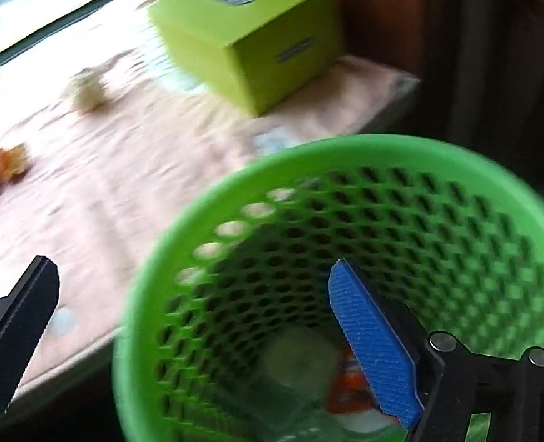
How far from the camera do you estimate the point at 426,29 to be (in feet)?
1.092

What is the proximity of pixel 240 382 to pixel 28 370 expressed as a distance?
0.180 meters

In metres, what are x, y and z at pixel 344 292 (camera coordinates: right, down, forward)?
(0.021, 0.021, 0.110)

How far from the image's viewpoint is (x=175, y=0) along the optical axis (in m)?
0.401

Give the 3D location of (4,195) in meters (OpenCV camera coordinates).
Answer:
(-0.299, -0.020, 0.361)

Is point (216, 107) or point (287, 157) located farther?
point (216, 107)

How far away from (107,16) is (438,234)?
74.5 cm

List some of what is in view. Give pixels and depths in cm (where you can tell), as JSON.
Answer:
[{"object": "basket", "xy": [379, 154], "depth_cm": 27.5}, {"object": "clear container", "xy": [291, 404]}, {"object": "orange wrapper", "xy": [347, 386], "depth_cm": 35.8}]

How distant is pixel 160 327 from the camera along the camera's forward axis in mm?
221

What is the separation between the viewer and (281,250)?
32.0 centimetres

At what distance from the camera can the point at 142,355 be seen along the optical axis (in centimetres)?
19.6

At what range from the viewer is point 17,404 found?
217 mm

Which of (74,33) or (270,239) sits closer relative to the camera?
(270,239)

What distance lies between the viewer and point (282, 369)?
35.9 centimetres

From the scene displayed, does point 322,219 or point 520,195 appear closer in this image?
point 520,195

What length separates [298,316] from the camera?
0.390 m

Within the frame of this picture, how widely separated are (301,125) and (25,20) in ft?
2.445

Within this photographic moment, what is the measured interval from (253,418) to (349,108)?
0.985 ft
